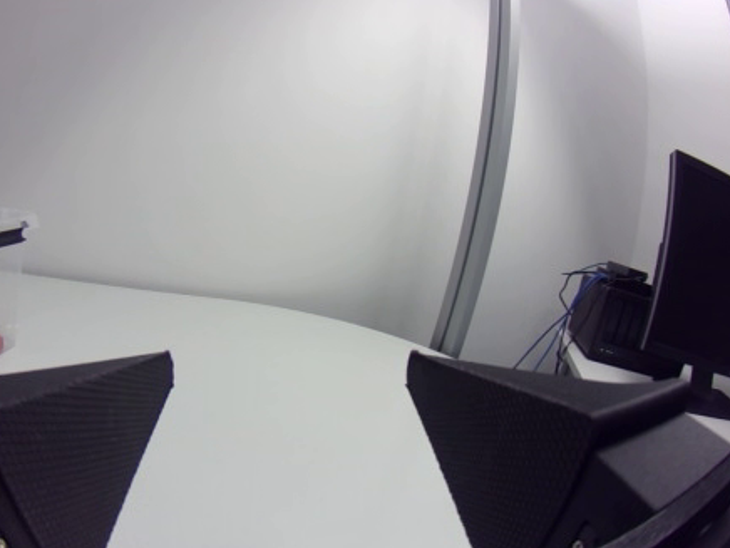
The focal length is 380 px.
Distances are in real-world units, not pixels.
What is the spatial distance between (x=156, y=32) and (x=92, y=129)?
9.58 inches

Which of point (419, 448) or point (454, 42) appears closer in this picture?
point (419, 448)

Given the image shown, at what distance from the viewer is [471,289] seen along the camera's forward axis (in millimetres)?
725

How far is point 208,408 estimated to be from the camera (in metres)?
0.380

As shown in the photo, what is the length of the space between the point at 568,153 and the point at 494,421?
4.354 feet

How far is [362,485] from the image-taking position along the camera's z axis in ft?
1.069

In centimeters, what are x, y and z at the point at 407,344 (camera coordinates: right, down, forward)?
(8.7, 13.8, 74.5)

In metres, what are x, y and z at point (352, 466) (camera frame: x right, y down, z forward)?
(-0.006, 0.194, 0.351)

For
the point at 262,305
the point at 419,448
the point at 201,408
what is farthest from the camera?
the point at 262,305

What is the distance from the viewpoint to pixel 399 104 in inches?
33.05

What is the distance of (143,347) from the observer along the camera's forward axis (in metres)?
0.460

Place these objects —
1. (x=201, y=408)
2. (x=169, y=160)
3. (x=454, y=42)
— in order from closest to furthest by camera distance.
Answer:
(x=201, y=408)
(x=169, y=160)
(x=454, y=42)

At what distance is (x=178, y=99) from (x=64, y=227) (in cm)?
35.7

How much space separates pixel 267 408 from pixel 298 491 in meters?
0.139

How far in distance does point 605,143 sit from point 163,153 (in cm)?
149.9

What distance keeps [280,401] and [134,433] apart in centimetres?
39.0

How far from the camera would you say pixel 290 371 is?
0.525m

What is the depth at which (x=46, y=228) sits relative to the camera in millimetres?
576

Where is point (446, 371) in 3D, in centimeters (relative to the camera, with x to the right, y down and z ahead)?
(2.0, 2.3, 8.9)

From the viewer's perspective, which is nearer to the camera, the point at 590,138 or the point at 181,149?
the point at 181,149

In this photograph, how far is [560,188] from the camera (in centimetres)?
113.8

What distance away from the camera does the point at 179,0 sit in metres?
0.574

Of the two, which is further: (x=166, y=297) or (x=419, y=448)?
(x=166, y=297)
